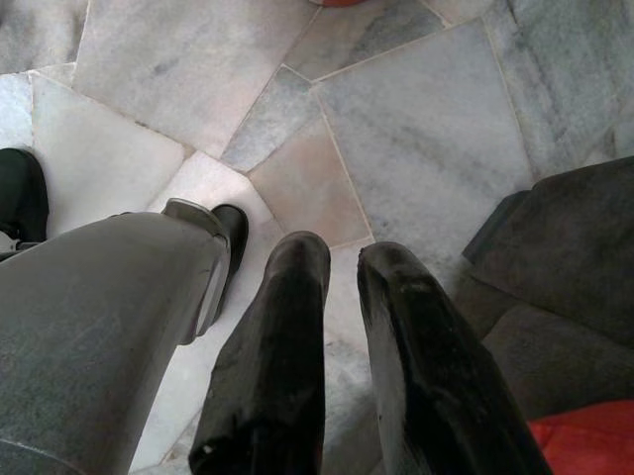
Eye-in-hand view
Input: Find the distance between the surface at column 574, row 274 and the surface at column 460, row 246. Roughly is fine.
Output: Around 273 mm
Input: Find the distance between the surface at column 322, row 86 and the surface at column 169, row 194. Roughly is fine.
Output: Around 286 mm
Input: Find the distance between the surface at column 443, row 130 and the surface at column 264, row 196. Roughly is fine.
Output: Around 307 mm
